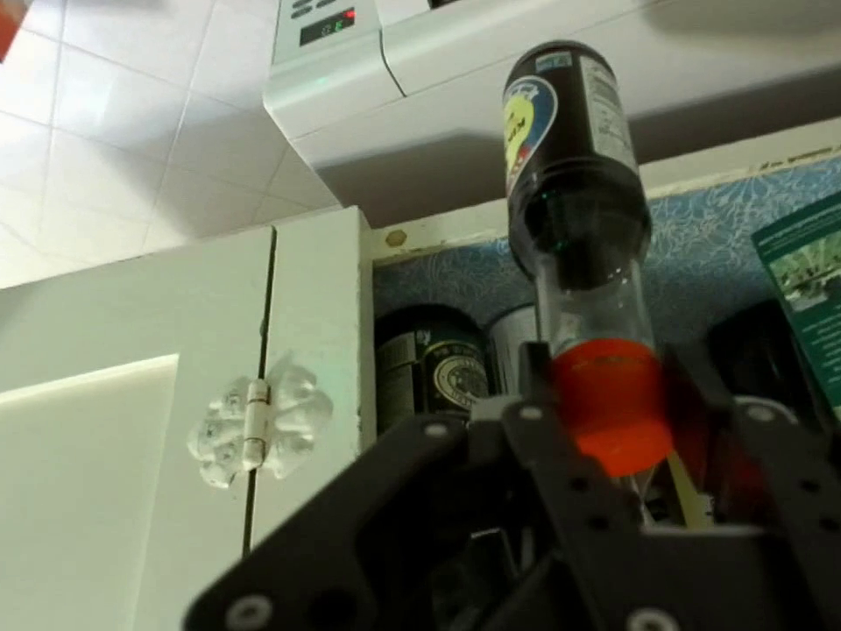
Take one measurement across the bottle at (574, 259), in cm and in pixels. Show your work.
True size ≈ 3.9 cm
Opposite edges: (519, 265), (644, 253)
Size in the image = √((644 - 519)² + (265 - 253)²) = 126 px
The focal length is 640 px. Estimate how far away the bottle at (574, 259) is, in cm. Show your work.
Depth = focal length × true size / size in the image = 640 × 3.9 / 126 = 19.8 cm
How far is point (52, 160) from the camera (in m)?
0.711
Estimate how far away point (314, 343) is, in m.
0.294
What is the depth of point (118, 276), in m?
0.345
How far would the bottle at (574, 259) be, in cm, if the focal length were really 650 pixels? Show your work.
Depth = focal length × true size / size in the image = 650 × 3.9 / 126 = 20.1 cm
